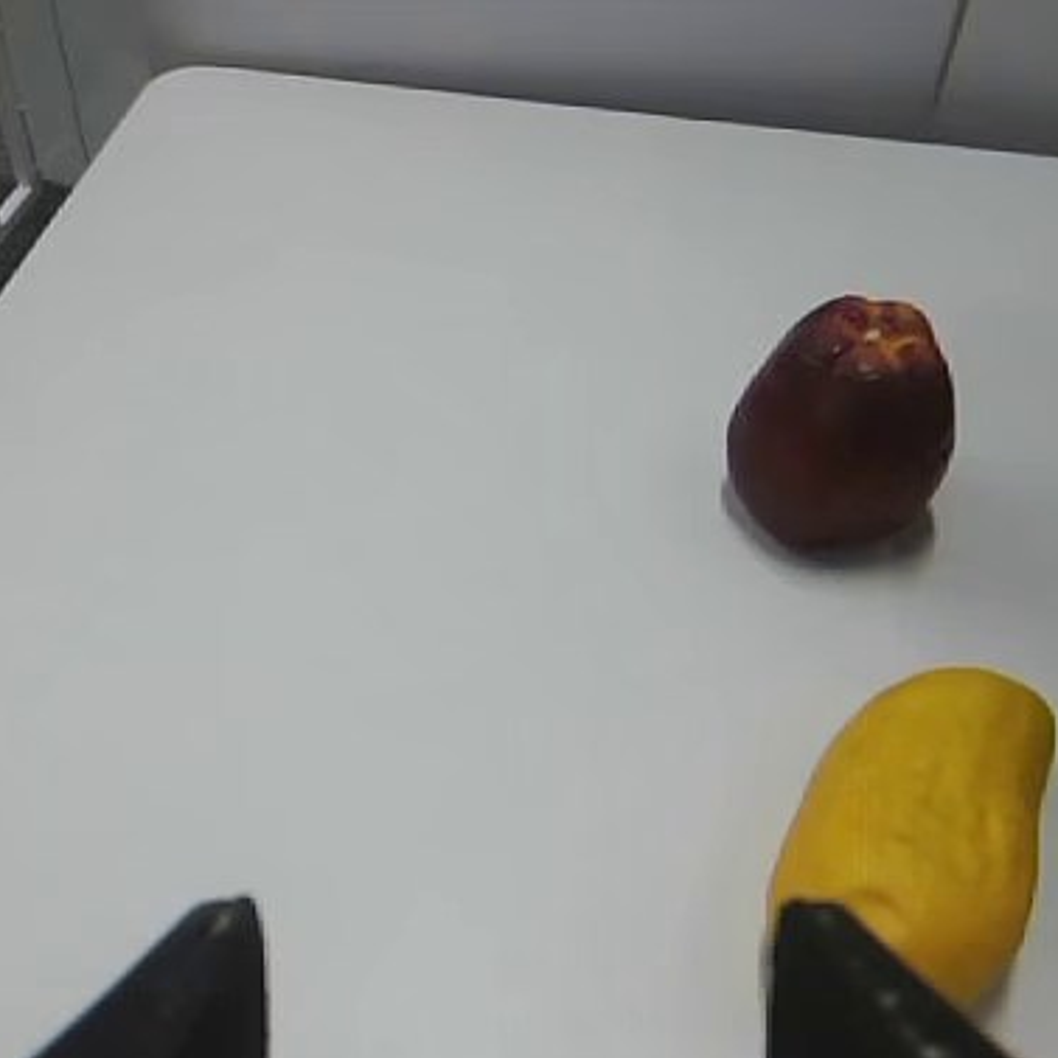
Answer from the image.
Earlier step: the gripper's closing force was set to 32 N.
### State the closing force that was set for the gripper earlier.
The gripper's closing force was set to 32 N.

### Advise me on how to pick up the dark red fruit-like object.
Open the jaws wide around its sides, close them gently so it isn't bruised, and lift it slowly straight up.

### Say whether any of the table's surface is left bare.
Yes, most of the table's surface is bare.

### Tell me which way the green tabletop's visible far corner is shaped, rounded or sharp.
The tabletop is white or pale grey rather than green, and its visible far corner is rounded.

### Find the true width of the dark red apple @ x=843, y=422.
7 cm

